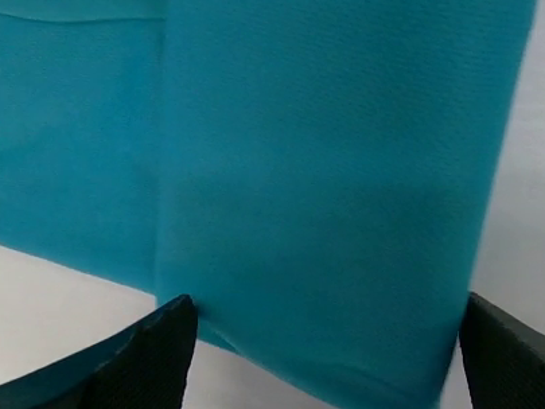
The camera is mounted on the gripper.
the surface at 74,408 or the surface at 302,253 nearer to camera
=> The surface at 74,408.
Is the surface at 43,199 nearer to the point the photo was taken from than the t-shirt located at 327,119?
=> No.
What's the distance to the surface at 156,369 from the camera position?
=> 11.7 centimetres.
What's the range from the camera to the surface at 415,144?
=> 12.3 centimetres.
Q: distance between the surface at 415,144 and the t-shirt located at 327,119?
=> 2.2 centimetres.
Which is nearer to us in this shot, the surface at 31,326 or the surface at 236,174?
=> The surface at 236,174.
